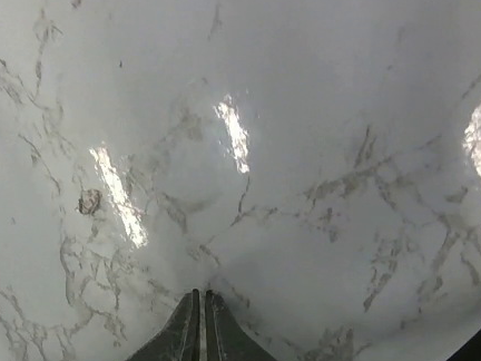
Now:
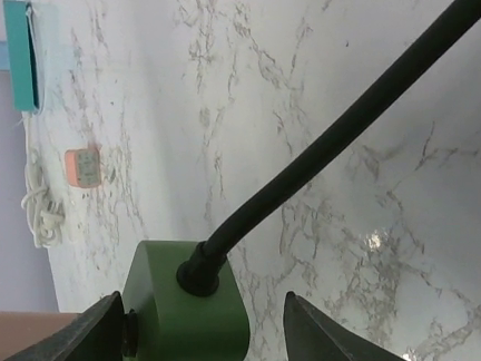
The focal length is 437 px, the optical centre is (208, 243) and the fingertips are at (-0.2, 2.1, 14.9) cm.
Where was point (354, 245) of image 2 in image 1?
[166, 297]
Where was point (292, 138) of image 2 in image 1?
[57, 173]
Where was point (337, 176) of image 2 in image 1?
[134, 226]
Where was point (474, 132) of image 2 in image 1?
[295, 193]
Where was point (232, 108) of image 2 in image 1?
out of view
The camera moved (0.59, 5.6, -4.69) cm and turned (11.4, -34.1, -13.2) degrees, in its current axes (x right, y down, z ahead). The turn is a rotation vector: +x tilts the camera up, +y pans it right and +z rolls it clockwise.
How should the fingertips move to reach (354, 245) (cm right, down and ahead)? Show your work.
In image 1: (166, 297)
Lens distortion: small
Corrected for the turn = (166, 297) rotated by (-11.4, 34.1, 13.2) degrees = (423, 425)
Parallax in y = 425 - 245 = 180 px
Pixels from centre = 425 - 243 = 182 px
Depth = (focal length * move down - pixels from centre * move ahead) / parallax = (437 * 5.6 - 182 * (-4.69)) / 180 = (2447.2 - (-853.58)) / 180 = 3300.78 / 180 = 18.3 cm
Right of the camera = (x - centre x) * depth / focal length = (354 - 208) * 18.3 / 437 = 6.1 cm
Down from the camera = (y - centre y) * depth / focal length = (245 - 243) * 18.3 / 437 = 0.1 cm
Offset = (right, down, depth) - fingertips = (6.1, 0.1, 18.3) - (-0.2, 2.1, 14.9) = (6.3, -2.0, 3.4) cm
Would the fingertips close on that exact spot? no
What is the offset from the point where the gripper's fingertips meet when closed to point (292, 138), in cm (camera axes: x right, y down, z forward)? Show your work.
In image 1: (57, 173)
Lens distortion: small
Corrected for the turn = (57, 173) rotated by (-11.4, 34.1, 13.2) degrees = (334, 261)
Parallax in y = 261 - 138 = 123 px
Pixels from centre = 261 - 243 = 18 px
Depth = (focal length * move down - pixels from centre * move ahead) / parallax = (437 * 5.6 - 18 * (-4.69)) / 123 = (2447.2 - (-84.42)) / 123 = 2531.62 / 123 = 20.6 cm
Right of the camera = (x - centre x) * depth / focal length = (292 - 208) * 20.6 / 437 = 4.0 cm
Down from the camera = (y - centre y) * depth / focal length = (138 - 243) * 20.6 / 437 = -4.9 cm
Offset = (right, down, depth) - fingertips = (4.0, -4.9, 20.6) - (-0.2, 2.1, 14.9) = (4.2, -7.0, 5.7) cm
Would the fingertips close on that exact spot? no
